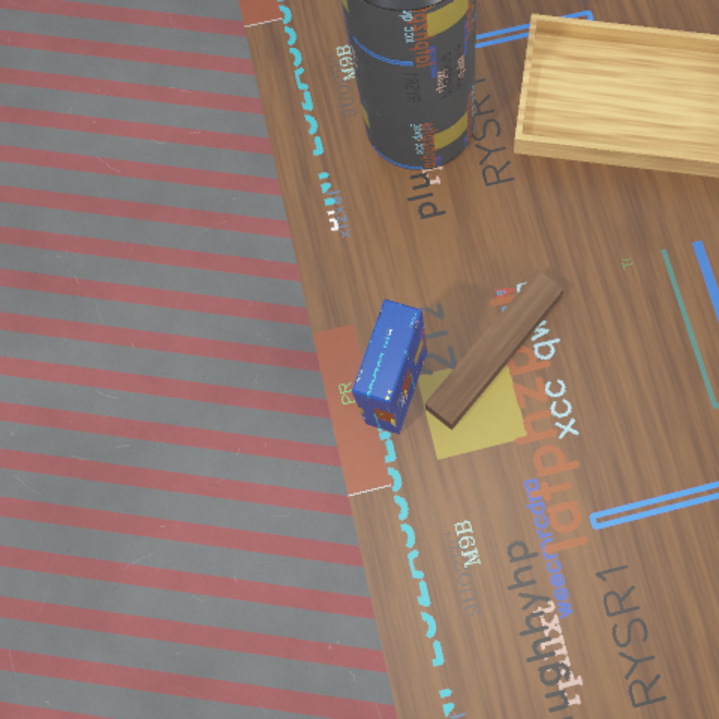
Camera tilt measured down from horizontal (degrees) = 73
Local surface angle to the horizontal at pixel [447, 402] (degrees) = 0
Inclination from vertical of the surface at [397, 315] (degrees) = 90
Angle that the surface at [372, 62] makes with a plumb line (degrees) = 0
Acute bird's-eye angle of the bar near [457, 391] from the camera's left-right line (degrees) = 49
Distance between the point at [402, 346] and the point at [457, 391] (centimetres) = 5
